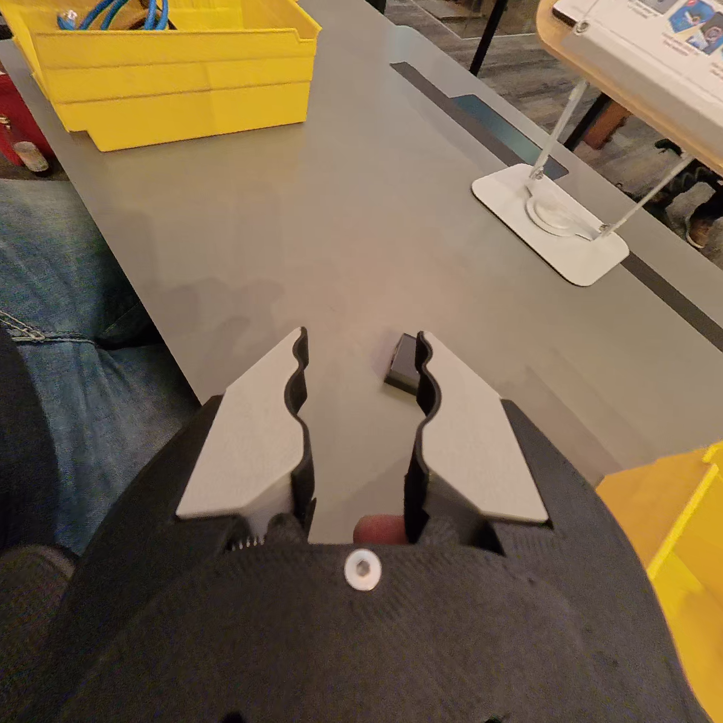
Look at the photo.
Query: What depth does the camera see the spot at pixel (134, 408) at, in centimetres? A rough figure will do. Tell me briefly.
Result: Along the camera's viewing axis, the spot at pixel (134, 408) is 27cm out.
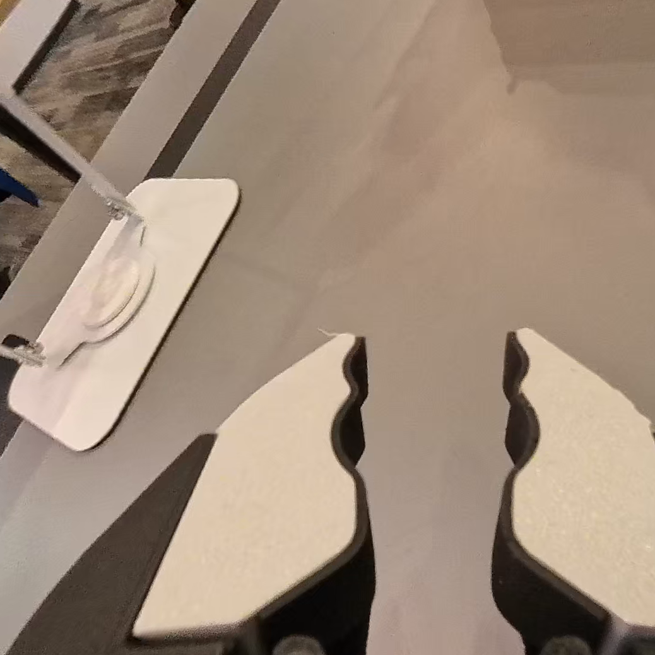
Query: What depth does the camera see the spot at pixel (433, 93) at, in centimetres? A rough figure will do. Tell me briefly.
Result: Along the camera's viewing axis, the spot at pixel (433, 93) is 34cm out.
